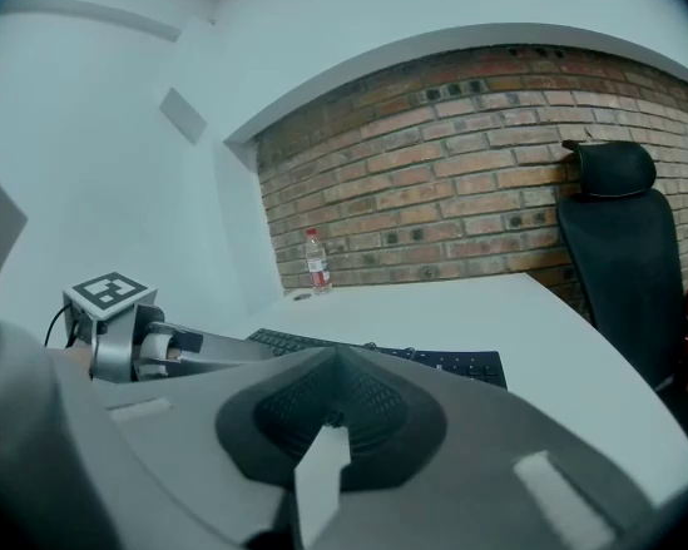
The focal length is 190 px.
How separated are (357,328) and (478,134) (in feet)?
2.18

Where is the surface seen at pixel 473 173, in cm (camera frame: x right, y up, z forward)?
(39.6, 30.1, 46.5)

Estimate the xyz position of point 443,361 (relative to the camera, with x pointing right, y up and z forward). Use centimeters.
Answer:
(13.8, -12.2, 23.9)

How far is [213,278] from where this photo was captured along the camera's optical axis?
75.4 cm

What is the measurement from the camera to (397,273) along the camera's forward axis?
65.4 cm

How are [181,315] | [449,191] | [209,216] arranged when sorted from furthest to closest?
[209,216] > [181,315] > [449,191]

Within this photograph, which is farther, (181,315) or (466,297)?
(181,315)

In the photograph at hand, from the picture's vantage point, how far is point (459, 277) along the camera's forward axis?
0.57 meters

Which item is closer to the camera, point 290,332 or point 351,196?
point 290,332

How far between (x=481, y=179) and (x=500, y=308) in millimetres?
384

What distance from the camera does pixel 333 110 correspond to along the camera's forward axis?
56.7cm

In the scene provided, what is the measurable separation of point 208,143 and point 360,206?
70.8 centimetres

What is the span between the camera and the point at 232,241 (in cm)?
69.9

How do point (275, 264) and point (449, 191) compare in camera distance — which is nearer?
point (449, 191)

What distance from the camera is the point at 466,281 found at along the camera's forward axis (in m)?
0.54

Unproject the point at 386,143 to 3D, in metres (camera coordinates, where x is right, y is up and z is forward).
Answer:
(0.145, 0.437, 0.540)

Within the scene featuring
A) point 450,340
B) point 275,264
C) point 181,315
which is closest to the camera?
point 450,340

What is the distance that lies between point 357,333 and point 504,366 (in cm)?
27.8

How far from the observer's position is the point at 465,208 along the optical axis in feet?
1.66

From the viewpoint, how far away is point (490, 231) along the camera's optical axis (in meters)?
0.49

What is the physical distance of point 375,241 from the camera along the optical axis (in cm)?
65.6

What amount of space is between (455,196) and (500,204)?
144mm

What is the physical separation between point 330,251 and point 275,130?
611 millimetres
